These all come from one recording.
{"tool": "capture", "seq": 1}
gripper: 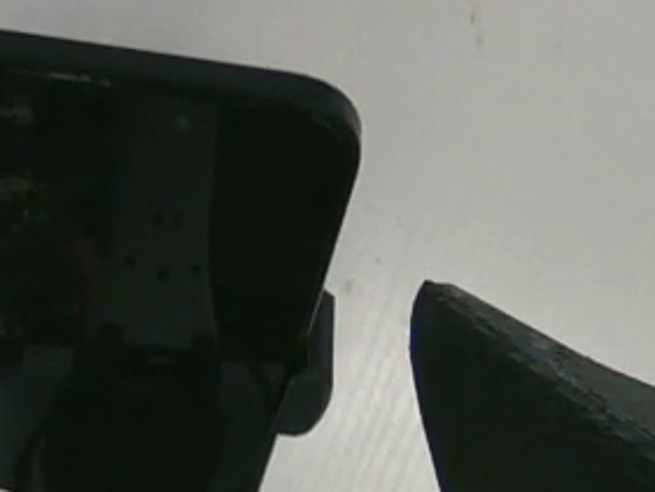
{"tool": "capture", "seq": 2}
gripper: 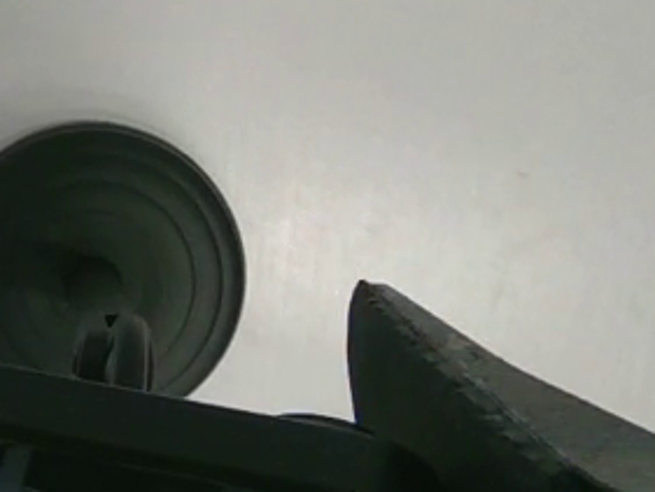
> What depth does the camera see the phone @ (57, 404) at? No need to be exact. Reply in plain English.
The depth is 99 mm.
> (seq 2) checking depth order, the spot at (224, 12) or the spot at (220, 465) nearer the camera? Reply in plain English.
The spot at (220, 465) is closer.
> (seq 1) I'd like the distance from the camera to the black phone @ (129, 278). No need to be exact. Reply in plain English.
It's roughly 185 mm from the lens.
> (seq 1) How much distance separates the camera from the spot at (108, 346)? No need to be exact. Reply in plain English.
Roughly 200 mm.
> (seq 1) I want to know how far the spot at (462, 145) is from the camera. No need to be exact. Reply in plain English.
About 437 mm.
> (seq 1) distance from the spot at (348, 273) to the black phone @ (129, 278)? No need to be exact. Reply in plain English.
About 252 mm apart.
